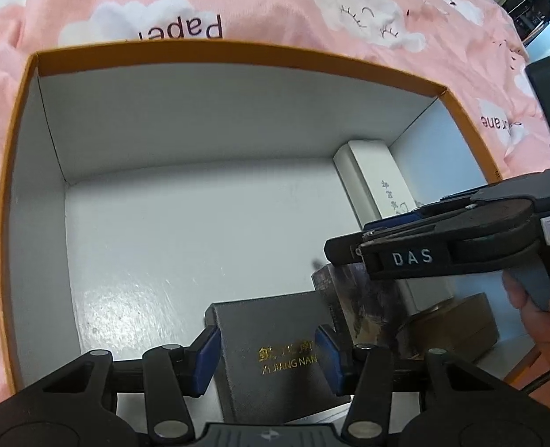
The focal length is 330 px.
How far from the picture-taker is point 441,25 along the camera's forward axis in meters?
0.522

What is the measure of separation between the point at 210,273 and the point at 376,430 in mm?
171

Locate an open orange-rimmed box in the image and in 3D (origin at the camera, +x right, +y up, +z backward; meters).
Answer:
[21, 207], at (-0.096, 0.009, -0.098)

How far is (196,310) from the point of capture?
0.200m

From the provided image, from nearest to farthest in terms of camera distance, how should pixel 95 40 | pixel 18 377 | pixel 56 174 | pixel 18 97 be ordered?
pixel 18 377 → pixel 18 97 → pixel 56 174 → pixel 95 40

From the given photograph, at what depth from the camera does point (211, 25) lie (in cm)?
25.1

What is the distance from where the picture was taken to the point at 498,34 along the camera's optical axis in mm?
628

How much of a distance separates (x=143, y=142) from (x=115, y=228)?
59 mm

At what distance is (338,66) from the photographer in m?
0.190

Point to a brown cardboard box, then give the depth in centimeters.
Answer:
(454, 326), 20.1 centimeters

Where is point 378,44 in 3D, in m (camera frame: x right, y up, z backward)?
(0.137, 0.242, -0.380)

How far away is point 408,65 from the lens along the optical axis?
0.342 meters

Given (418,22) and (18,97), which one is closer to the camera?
(18,97)

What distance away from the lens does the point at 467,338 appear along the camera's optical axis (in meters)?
0.200

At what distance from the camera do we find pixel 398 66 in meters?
0.324

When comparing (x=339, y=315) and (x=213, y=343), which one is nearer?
(x=213, y=343)

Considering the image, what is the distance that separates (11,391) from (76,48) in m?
0.142

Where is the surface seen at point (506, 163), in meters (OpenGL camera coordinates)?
(0.312, 0.089, -0.361)

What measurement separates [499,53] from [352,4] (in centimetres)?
45.3
